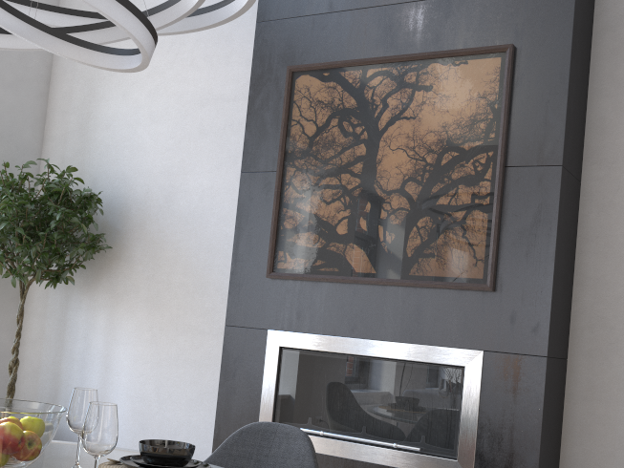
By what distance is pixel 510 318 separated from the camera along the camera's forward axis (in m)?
3.31

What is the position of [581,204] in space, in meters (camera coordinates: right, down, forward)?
(1.11, -0.12, 3.56)

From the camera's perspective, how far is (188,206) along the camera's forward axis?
181 inches

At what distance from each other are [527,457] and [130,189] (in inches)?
106

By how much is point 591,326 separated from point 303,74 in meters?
1.68

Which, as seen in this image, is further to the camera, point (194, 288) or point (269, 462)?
point (194, 288)

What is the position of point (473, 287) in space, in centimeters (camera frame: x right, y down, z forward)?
(64, 21, 337)

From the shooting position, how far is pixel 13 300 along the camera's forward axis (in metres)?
5.05

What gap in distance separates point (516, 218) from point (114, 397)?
250cm

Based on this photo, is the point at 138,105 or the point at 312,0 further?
the point at 138,105

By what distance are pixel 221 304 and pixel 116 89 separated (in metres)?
1.52

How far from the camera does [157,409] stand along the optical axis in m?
4.49

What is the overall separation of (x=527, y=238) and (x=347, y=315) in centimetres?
83

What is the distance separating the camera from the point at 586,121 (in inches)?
142

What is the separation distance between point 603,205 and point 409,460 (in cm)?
131

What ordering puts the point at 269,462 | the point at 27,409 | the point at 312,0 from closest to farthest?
the point at 27,409, the point at 269,462, the point at 312,0

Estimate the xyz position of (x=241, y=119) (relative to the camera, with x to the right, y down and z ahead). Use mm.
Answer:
(-375, -602, 4503)

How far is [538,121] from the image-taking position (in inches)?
133

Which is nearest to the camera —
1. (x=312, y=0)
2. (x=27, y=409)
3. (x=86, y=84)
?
(x=27, y=409)

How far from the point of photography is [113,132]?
495 centimetres

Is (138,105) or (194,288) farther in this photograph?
(138,105)

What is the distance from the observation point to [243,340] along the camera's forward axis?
390cm

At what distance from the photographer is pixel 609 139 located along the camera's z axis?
355 cm
